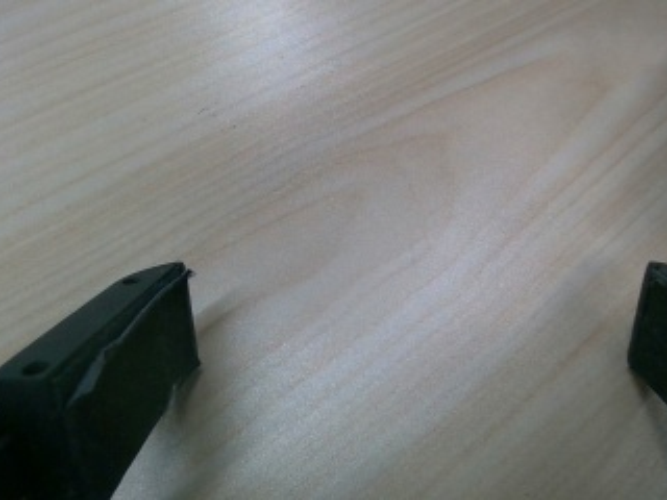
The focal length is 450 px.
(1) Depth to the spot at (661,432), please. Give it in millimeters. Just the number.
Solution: 89
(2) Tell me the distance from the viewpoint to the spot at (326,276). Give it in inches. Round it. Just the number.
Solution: 4
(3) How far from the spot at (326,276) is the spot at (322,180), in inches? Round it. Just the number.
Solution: 1
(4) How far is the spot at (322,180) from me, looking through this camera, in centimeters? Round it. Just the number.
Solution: 12
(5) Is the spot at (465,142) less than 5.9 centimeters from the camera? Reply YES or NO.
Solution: NO
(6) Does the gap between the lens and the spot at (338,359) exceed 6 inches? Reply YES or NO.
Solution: NO
